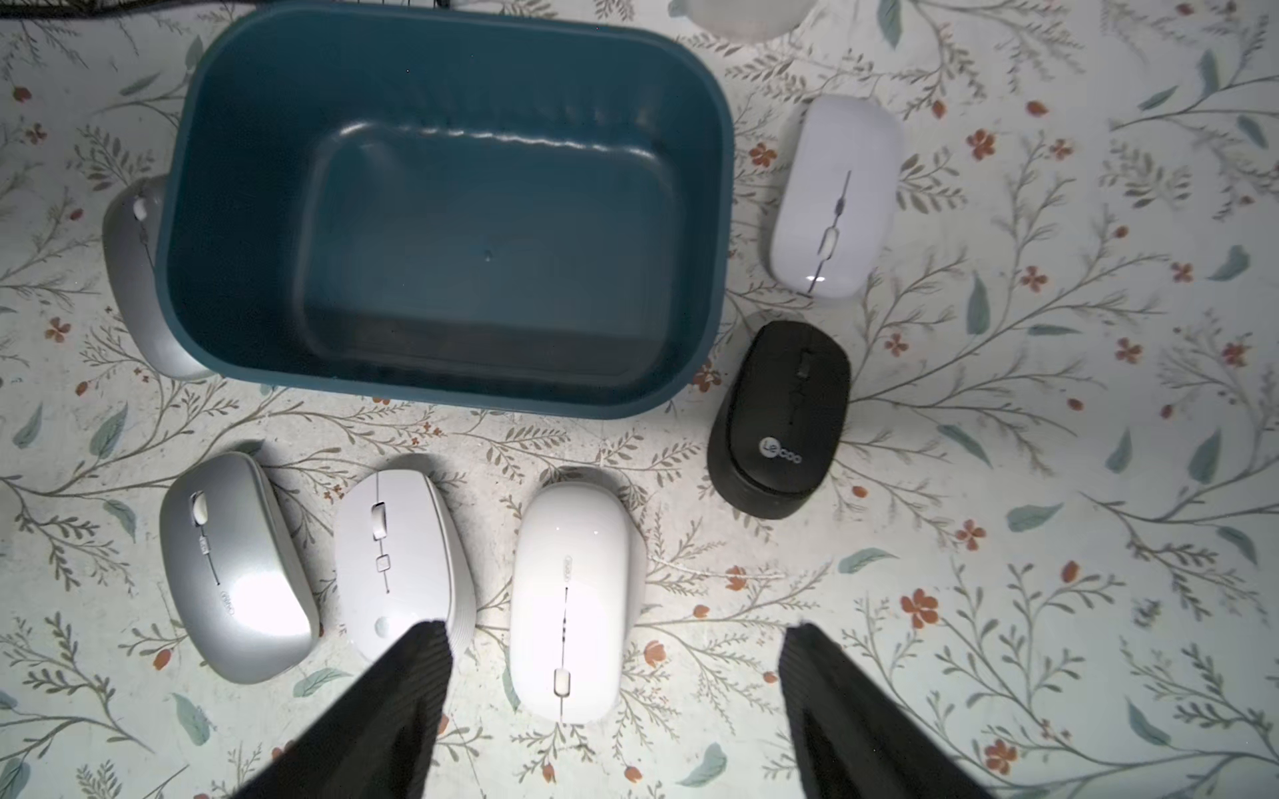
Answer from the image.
Q: I'd like the real length of the black mouse near (779,423), please. Report lengths in cm. Digits only.
A: 9.8
